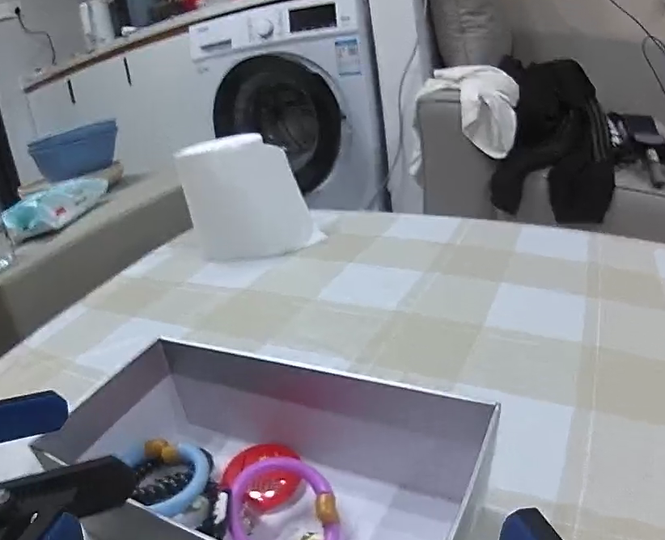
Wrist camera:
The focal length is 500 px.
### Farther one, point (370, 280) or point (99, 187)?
Point (99, 187)

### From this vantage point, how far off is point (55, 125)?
202.9cm

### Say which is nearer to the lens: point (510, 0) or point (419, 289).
Point (419, 289)

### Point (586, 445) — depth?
23.4cm

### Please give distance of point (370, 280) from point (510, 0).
154.0cm

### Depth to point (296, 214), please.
53.3cm

